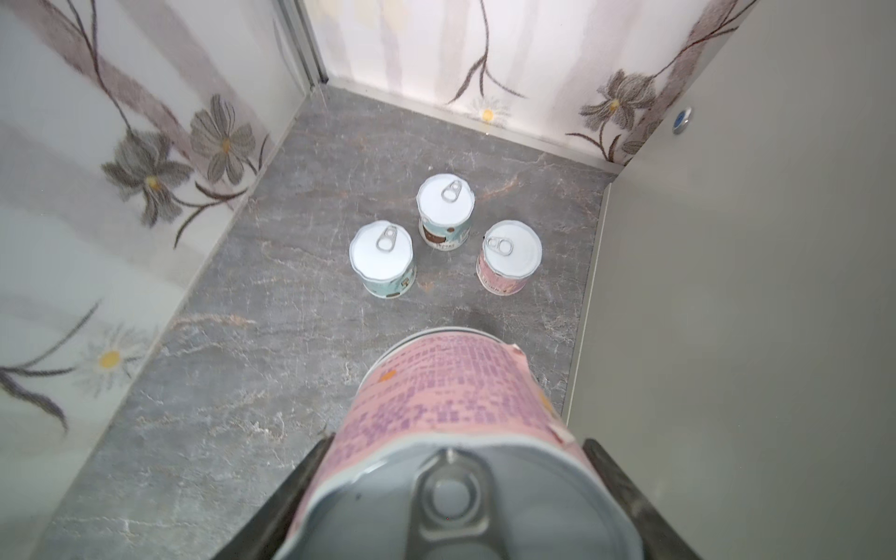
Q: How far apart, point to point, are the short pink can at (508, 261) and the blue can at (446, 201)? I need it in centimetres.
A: 10.8 cm
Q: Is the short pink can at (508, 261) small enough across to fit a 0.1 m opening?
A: yes
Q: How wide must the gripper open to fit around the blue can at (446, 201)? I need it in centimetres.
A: 6.7 cm
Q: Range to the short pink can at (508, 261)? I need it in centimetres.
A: 38.3 cm
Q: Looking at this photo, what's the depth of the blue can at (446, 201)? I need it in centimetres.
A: 40.3 cm
